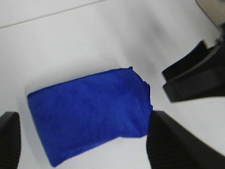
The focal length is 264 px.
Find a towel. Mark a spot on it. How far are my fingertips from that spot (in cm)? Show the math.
Where the fingertips would meet: at (83, 130), depth ≈ 12.1 cm
Towel: at (87, 112), depth ≈ 37.4 cm
Forward = object depth - fingertip depth = 37.4 - 12.1 = 25.3 cm
Right of the fingertips ≈ 0.6 cm
Down from the fingertips ≈ 4.1 cm
Distance = sqrt(forward^2 + right^2 + down^2) = sqrt(25.3^2 + 0.6^2 + 4.1^2) = 25.6 cm
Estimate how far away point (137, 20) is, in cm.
51.1
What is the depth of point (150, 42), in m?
0.50
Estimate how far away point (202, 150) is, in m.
0.09
